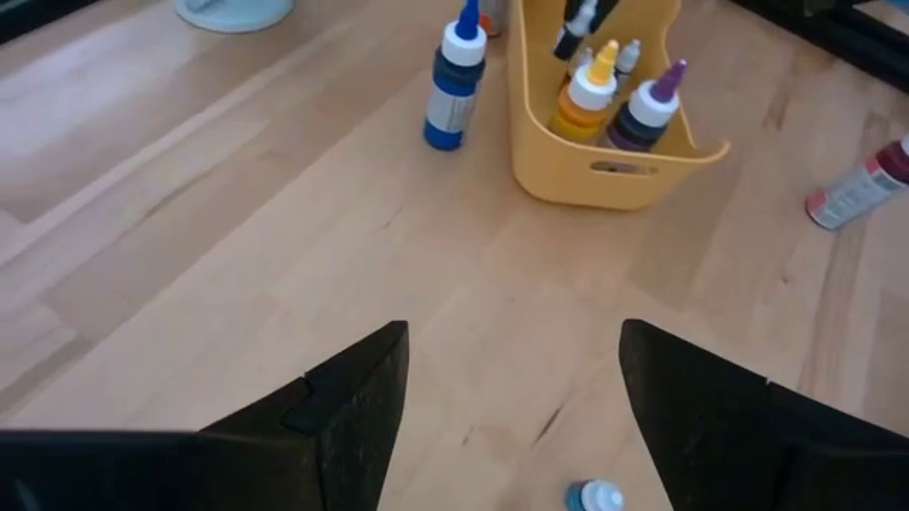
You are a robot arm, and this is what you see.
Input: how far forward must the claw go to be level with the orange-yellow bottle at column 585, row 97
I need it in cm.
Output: 21.1 cm forward.
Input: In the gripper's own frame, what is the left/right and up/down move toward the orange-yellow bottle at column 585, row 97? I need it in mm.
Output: Move 69 mm to the right and 54 mm up.
